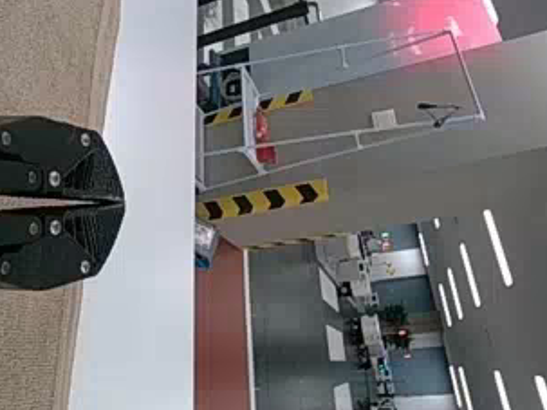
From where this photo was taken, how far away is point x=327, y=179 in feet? 7ft
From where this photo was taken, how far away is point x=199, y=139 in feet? 8ft
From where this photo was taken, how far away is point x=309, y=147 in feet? 7ft
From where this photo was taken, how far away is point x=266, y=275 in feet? 12ft
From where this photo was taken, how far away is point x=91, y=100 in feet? 1ft
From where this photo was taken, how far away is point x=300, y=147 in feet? 7ft
